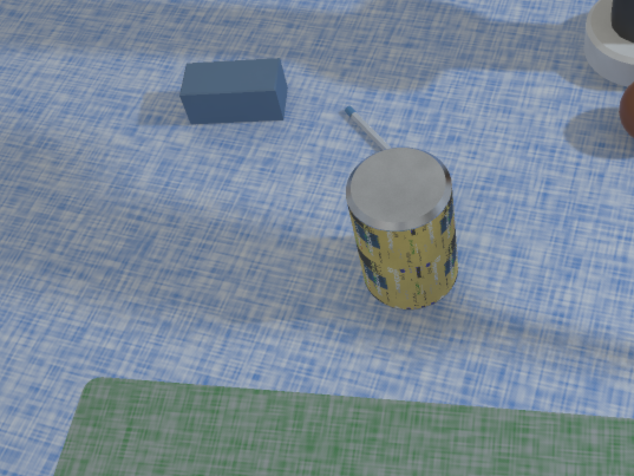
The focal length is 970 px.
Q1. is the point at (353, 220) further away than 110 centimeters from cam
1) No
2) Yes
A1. 1) No

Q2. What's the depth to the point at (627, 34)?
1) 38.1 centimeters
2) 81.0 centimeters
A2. 2) 81.0 centimeters

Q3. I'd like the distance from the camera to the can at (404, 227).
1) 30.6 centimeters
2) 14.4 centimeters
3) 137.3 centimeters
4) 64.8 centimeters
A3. 4) 64.8 centimeters

